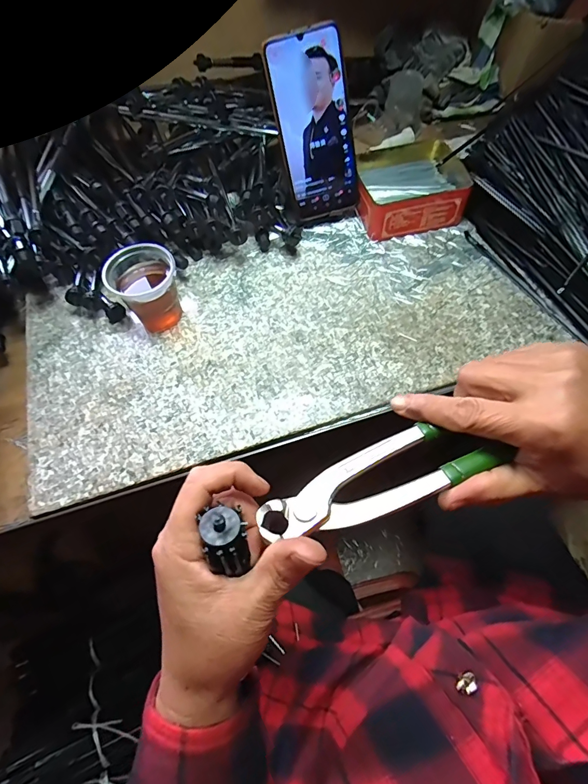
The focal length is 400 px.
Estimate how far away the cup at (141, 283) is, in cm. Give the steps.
Opposite edges: (148, 243), (148, 332)
True size across the line of sight ≈ 9.1 cm
Size in the image = 332 - 243 = 89 px
Depth = focal length * true size / size in the image = 400 * 9.1 / 89 = 40.9 cm
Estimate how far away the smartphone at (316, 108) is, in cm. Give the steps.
Opposite edges: (299, 30), (334, 215)
True size across the line of sight ≈ 20.0 cm
Size in the image = sqrt((334 - 299)^2 + (215 - 30)^2) = 188 px
Depth = focal length * true size / size in the image = 400 * 20.0 / 188 = 42.6 cm
